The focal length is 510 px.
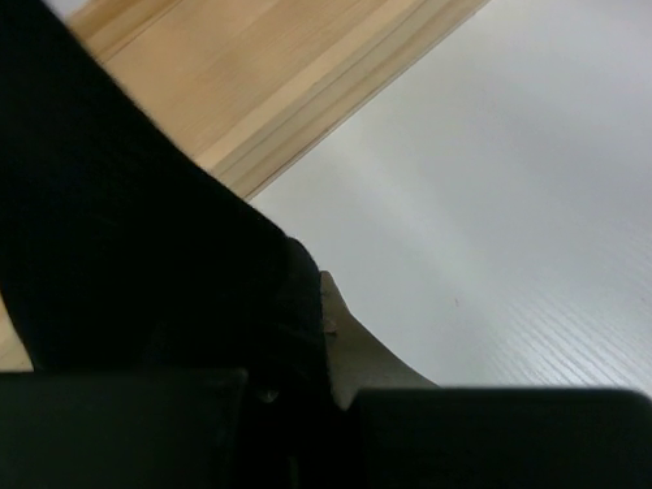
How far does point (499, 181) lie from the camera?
31.6cm

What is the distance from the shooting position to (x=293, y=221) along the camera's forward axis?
343 millimetres

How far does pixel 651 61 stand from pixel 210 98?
1.011 ft

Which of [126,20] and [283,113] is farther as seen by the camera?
[126,20]

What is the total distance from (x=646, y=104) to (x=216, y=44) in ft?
1.048

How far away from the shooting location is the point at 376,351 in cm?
9.2

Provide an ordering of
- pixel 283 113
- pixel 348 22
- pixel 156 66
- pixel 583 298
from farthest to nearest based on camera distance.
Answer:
pixel 156 66 → pixel 348 22 → pixel 283 113 → pixel 583 298

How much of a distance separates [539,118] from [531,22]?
81mm

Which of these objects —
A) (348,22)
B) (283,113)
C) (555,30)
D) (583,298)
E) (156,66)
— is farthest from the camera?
(156,66)

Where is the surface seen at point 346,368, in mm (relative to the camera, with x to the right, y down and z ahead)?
(3, 20, 82)

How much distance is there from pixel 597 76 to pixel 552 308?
15.8cm

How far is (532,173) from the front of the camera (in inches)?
12.29

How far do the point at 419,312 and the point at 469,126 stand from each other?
129mm

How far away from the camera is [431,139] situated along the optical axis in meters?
0.339

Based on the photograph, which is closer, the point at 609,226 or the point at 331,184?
the point at 609,226

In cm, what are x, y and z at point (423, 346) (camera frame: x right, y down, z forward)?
(5.5, 5.7, 29.1)

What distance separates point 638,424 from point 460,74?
1.156 ft

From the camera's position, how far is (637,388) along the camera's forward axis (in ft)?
0.845

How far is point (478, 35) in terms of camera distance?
14.21 inches

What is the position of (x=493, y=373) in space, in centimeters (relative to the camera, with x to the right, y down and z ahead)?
(8.9, 6.9, 27.7)

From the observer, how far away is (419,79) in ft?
1.182

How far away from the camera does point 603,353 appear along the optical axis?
267 millimetres

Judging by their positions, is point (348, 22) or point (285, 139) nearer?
point (285, 139)
